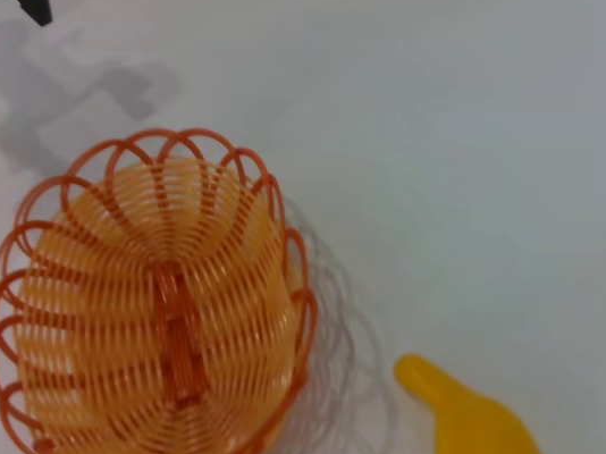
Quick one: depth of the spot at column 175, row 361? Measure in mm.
The spot at column 175, row 361 sits about 283 mm away.
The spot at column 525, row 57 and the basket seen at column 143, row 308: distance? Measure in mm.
Looks like 245 mm.
